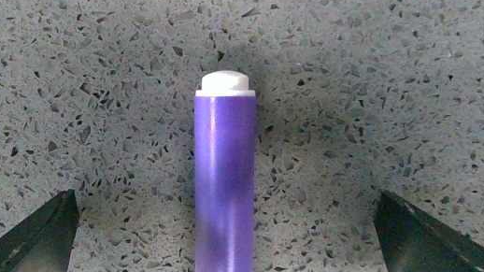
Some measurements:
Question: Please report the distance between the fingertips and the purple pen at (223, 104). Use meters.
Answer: 0.030 meters.

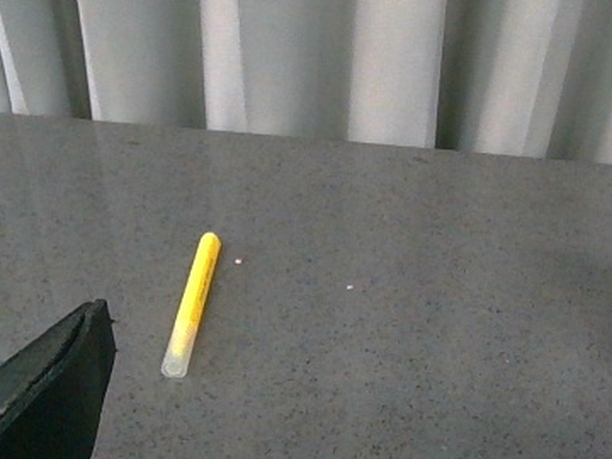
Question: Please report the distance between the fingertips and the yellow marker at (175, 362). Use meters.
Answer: 0.341 meters.

